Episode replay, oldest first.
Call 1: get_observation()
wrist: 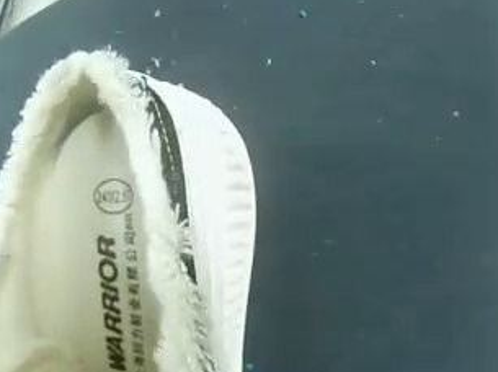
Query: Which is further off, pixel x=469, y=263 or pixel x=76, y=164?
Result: pixel x=469, y=263
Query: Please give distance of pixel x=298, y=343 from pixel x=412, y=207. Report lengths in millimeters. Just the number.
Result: 84
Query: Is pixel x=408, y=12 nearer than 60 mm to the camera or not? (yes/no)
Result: no
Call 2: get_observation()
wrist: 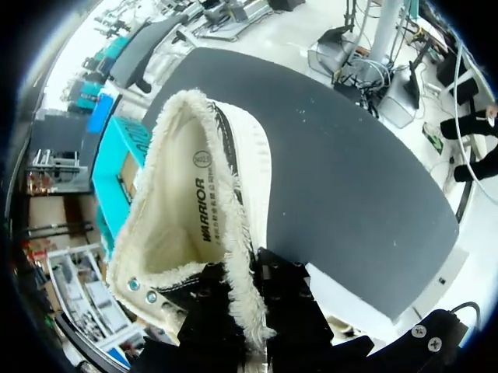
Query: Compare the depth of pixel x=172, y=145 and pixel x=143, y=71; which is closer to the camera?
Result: pixel x=172, y=145
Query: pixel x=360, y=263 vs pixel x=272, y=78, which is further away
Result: pixel x=272, y=78
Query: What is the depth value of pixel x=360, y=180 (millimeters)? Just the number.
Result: 301
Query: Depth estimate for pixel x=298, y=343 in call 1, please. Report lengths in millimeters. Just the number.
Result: 152
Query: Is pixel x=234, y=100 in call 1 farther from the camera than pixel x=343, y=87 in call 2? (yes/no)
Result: no
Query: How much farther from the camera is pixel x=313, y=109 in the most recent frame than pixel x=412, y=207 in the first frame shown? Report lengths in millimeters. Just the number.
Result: 184
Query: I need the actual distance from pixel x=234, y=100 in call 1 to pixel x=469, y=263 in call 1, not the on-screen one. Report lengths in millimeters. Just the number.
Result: 139
